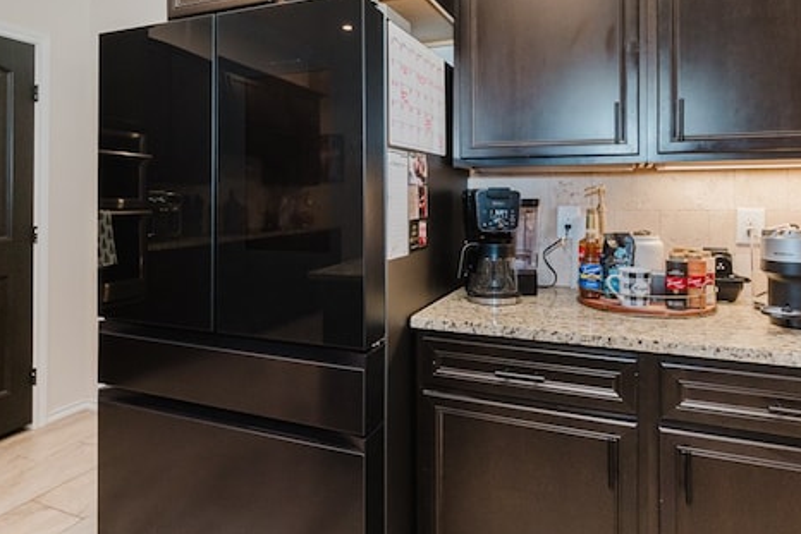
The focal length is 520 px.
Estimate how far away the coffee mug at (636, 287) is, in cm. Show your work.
Edge pixels: (634, 266), (634, 307)
Physical size ≈ 13.1 cm
Size in pixels = 307 − 266 = 41 px
Distance = focal length × physical size / size in pixels = 520 × 13.1 / 41 = 166.1 cm
